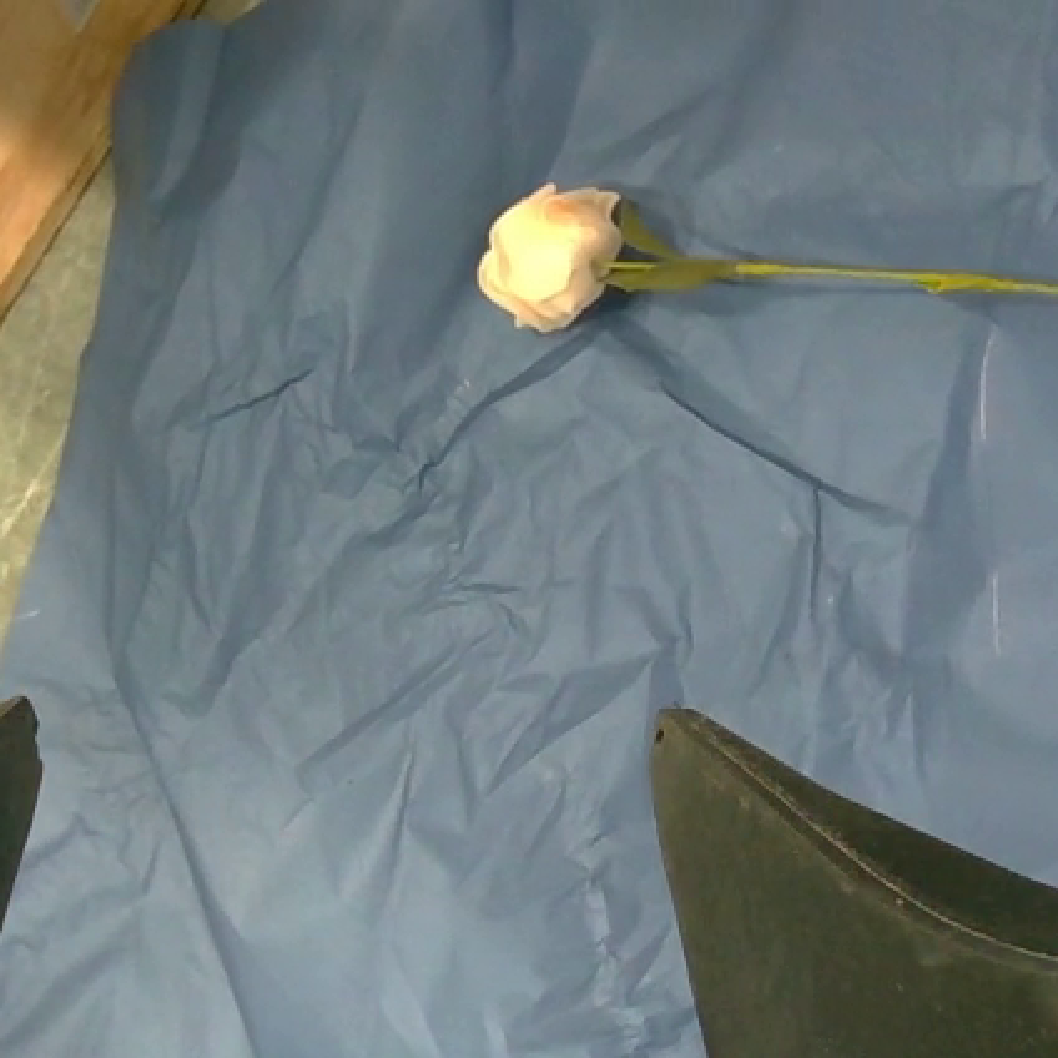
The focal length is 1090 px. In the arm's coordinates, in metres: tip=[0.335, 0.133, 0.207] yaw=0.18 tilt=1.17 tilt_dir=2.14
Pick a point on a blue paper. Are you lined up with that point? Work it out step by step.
Blue paper: at (986, 537)
Going straight down, the gripper lands at: (845, 743)
Offset right in the picture ≈ 0.039 m
Offset up in the picture ≈ 0.051 m
Picture right, in the arm's axes = (cos(yaw), sin(yaw)) = (cos(0.18), sin(0.18)) = (0.984, 0.179)
Picture up, in the arm's axes = (-sin(yaw), cos(yaw)) = (-0.179, 0.984)
Move = offset right × picture right + offset up × picture up = 0.039 × (0.984, 0.179) + 0.051 × (-0.179, 0.984) = (0.029, 0.057) m
Goal = tip + move = (0.335, 0.133) + (0.029, 0.057) = (0.364, 0.190) m
Length of the move = √(0.029² + 0.057²) = 0.064 m
Lined up (within 0.02 m)? 0.064 ≥ 0.02, so no
